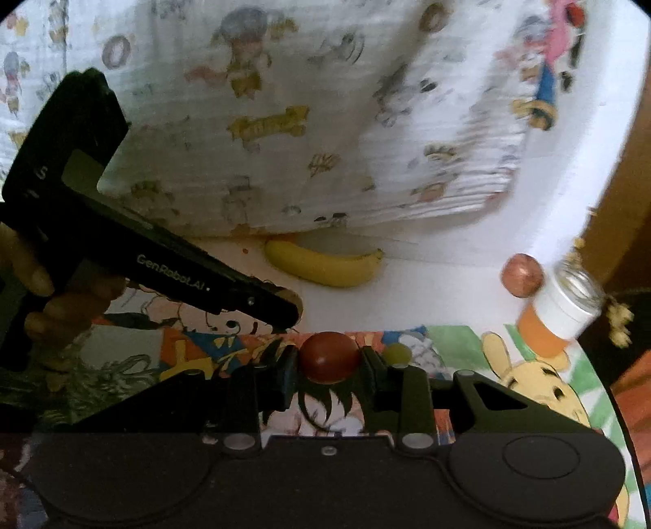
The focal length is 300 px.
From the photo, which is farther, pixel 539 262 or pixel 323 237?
pixel 539 262

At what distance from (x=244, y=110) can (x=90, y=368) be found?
0.856ft

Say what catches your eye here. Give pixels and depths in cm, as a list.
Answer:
- folded printed blanket [305,122]: 24.2 cm
- small dark red round fruit [329,361]: 13.6 cm

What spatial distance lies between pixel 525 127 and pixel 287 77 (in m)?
0.26

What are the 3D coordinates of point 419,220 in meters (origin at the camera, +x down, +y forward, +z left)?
(-0.074, 0.361, -0.111)

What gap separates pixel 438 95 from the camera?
24.2cm

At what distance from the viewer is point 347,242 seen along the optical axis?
0.36 metres

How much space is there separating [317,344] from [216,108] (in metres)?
0.22

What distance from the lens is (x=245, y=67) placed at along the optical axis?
19.9 centimetres

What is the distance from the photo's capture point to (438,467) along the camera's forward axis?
47 millimetres

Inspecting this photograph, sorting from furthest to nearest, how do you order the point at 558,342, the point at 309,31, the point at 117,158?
the point at 558,342, the point at 117,158, the point at 309,31

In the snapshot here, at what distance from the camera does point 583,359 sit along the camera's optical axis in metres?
0.30

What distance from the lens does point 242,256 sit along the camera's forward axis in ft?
1.11

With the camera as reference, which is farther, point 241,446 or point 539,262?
point 539,262

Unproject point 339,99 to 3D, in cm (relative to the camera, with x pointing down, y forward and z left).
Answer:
(-15.7, 23.0, -0.9)

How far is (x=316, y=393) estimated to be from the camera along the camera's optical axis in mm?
237

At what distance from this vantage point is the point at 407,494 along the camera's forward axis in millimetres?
41

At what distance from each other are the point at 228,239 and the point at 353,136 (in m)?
0.18
